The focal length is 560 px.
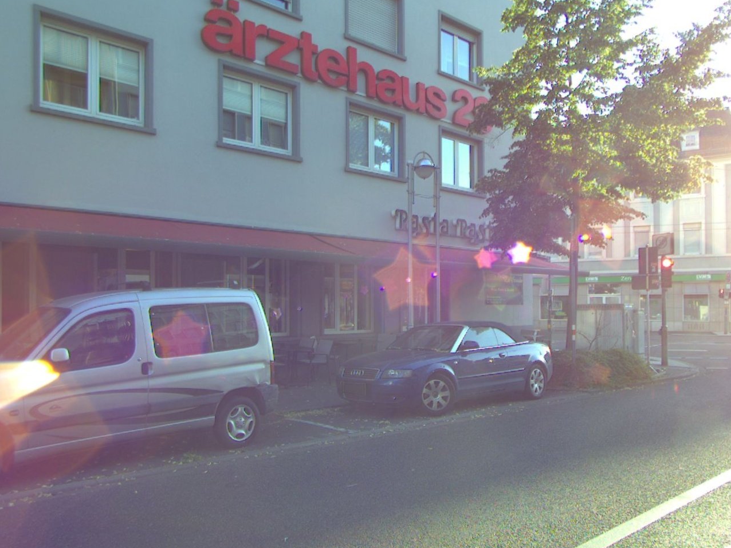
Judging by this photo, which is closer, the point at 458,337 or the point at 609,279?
the point at 458,337

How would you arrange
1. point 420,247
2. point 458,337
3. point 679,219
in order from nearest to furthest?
1. point 458,337
2. point 420,247
3. point 679,219

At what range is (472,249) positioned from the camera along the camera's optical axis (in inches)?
624

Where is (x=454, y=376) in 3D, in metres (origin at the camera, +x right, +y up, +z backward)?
(1.35, -1.51, -8.68)

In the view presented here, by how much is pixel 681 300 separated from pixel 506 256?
2913 centimetres

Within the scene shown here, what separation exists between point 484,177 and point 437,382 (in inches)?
275

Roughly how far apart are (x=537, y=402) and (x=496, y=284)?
28.0 feet

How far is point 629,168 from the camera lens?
1158cm

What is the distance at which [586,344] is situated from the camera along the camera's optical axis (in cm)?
1493

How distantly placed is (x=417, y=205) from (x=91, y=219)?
343 inches

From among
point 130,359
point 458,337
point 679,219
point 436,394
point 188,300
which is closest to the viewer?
point 130,359

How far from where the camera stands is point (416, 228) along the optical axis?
15.0 m

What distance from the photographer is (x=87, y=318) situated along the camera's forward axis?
17.1 ft

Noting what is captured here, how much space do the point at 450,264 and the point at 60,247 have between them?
800cm

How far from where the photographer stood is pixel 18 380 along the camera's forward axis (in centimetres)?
468

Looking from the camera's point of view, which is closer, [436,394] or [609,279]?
[436,394]

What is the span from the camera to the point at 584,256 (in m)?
41.9

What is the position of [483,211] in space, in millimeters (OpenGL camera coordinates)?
(2974, 1536, -14782)

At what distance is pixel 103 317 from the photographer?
5.47 metres

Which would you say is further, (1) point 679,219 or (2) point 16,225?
(1) point 679,219

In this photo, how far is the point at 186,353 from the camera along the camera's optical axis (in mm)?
5958

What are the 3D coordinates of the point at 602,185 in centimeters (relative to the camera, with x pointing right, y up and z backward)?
(524, 189, -1306)

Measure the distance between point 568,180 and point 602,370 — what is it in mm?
4458
